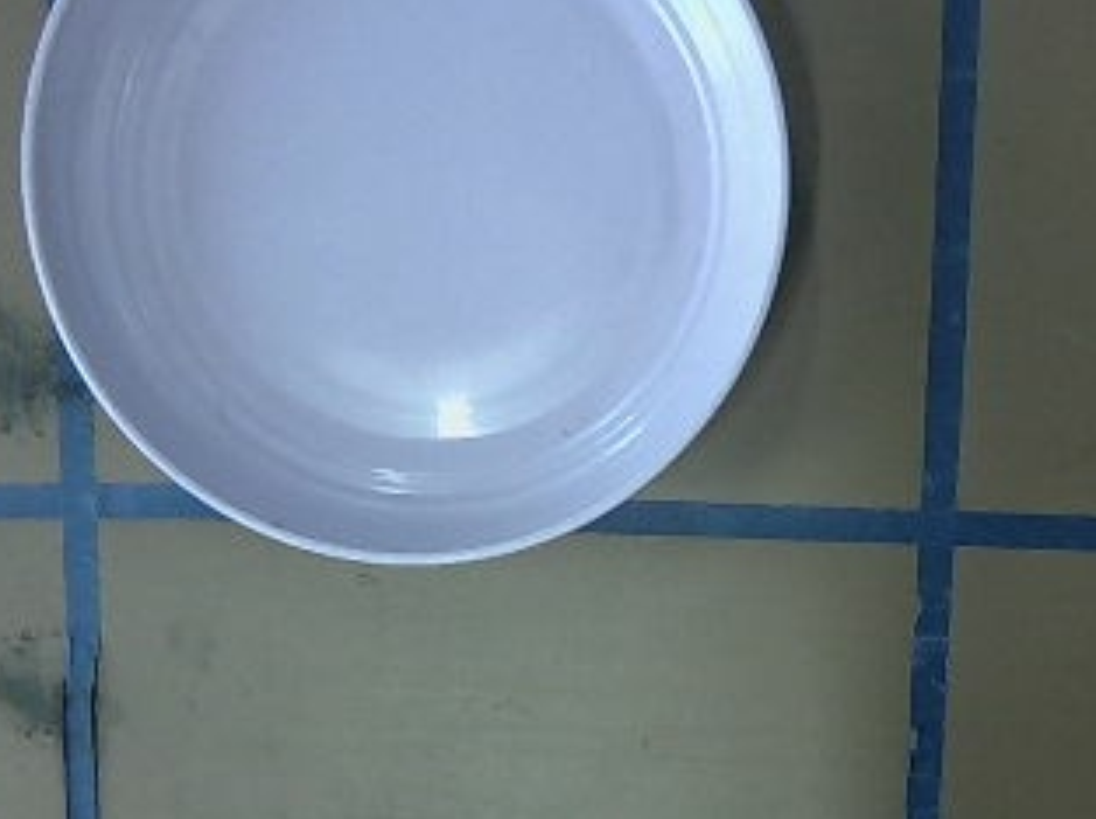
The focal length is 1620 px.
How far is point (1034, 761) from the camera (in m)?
0.451
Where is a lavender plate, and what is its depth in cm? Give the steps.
Position in the image: (411, 169)
Edge pixels: (22, 171), (789, 171)
Apparent size = 789 - 22 = 767 px
True size ~ 19.8 cm
Depth = focal length * true size / apparent size = 1620 * 19.8 / 767 = 41.8 cm
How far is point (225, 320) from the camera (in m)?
0.439
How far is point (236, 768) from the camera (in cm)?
46.1
